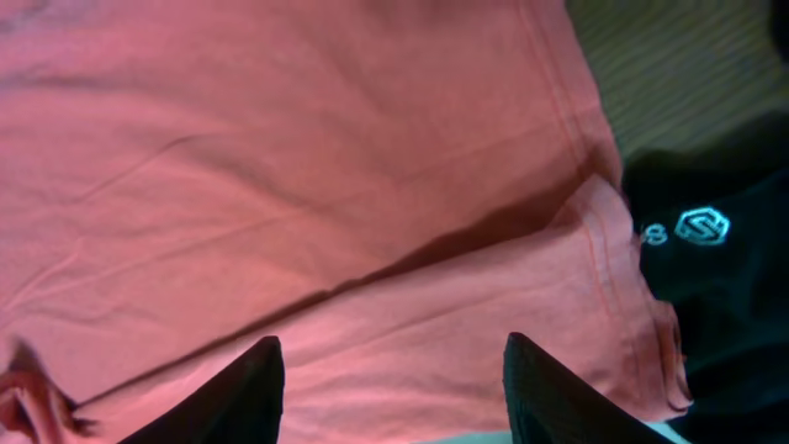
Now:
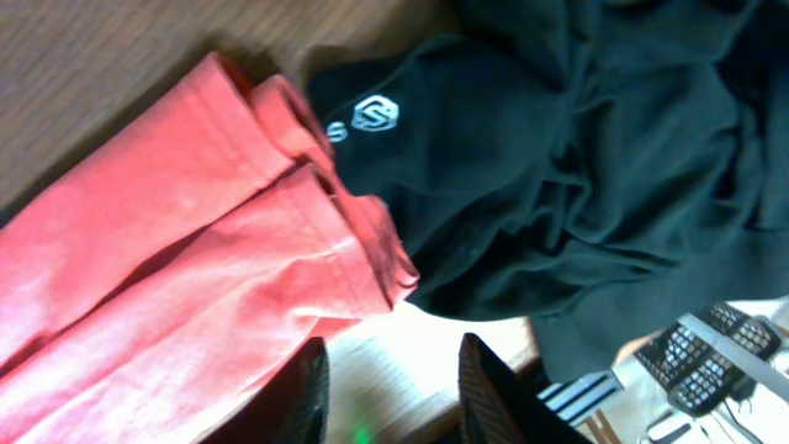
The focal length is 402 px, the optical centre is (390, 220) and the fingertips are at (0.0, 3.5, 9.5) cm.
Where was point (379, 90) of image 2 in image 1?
[714, 204]
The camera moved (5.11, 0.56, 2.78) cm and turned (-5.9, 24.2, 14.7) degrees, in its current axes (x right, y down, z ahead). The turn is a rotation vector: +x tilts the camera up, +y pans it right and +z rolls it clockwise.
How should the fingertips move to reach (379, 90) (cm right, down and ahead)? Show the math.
In image 1: (714, 204)
Lens distortion: small
With the camera's turn undone = (714, 204) rotated by (5.9, -24.2, -14.7) degrees = (484, 121)
Parallax in x = 484 − 379 = 105 px
Pixels from centre = 484 − 390 = 94 px
Depth = (focal length × move right − pixels from centre × move ahead) / parallax = (402 × 5.11 − 94 × 2.78) / 105 = (2054.22 − 261.32) / 105 = 1792.9 / 105 = 17.1 cm
Right of the camera = (x − centre x) × depth / focal length = (379 − 390) × 17.1 / 402 = -0.5 cm
Down from the camera = (y − centre y) × depth / focal length = (90 − 220) × 17.1 / 402 = -5.5 cm
Offset = (right, down, depth) − fingertips = (-0.5, -5.5, 17.1) − (0.0, 3.5, 9.5) = (-0.5, -9.0, 7.6) cm
Would the fingertips close on that exact spot? no
